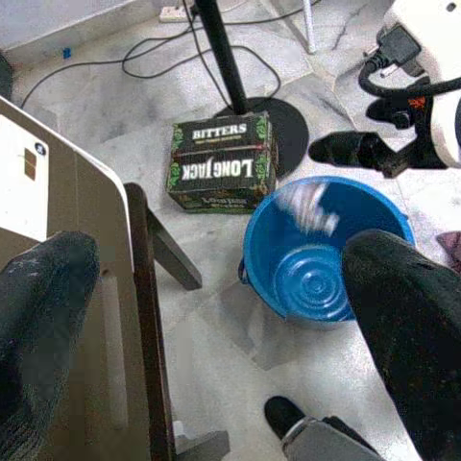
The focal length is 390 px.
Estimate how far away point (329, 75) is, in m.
1.054
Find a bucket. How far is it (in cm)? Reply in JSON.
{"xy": [291, 266], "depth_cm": 86.1}
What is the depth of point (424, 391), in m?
0.069
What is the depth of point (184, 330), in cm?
87.0
